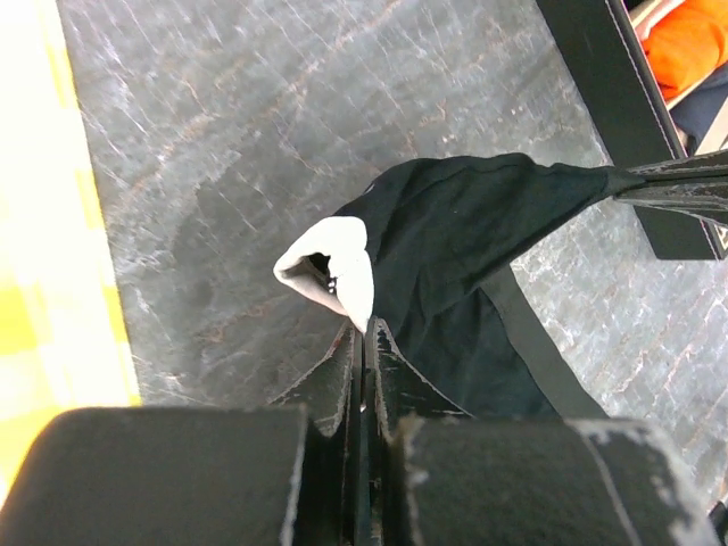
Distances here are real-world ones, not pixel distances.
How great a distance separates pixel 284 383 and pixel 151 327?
72 mm

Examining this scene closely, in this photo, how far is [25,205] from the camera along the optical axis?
18.5 centimetres

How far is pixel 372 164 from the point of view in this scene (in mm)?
256

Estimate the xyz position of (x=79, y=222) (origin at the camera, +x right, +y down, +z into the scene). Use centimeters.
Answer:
(-12.7, -2.3, 19.3)

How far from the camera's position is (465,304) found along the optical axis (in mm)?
283

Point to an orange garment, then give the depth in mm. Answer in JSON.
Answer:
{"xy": [691, 42], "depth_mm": 296}

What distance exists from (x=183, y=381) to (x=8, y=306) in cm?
7.8

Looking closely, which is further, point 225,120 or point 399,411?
point 225,120

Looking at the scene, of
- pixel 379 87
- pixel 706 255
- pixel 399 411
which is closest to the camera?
pixel 399 411

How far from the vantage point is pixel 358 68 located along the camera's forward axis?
0.824 feet

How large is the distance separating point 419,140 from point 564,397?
8.37 inches

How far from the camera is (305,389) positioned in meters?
0.088

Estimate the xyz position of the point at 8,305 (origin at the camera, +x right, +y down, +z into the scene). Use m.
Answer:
(-0.150, 0.013, 0.183)

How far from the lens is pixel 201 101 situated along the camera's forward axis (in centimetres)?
21.7

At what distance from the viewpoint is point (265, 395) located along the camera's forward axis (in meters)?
0.233

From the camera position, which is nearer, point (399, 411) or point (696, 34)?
point (399, 411)

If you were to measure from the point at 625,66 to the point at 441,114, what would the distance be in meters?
0.130

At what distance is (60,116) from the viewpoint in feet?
0.622
